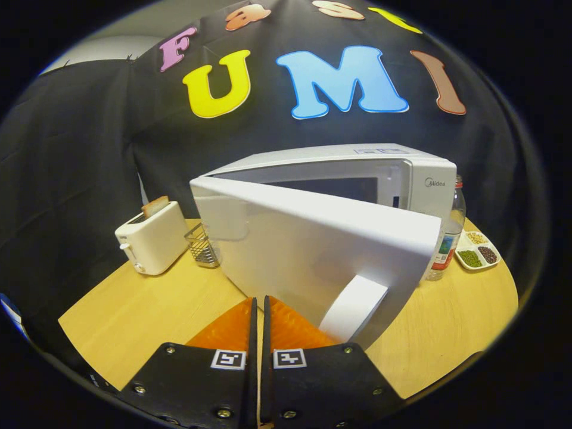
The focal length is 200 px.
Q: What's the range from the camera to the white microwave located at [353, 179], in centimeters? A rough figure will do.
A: 24 centimeters
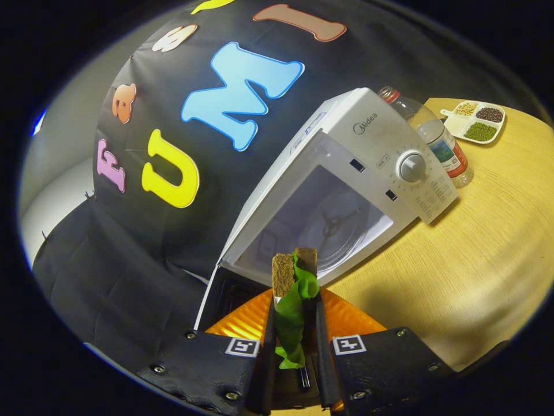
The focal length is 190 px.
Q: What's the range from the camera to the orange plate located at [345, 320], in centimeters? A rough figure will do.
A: 8 centimeters
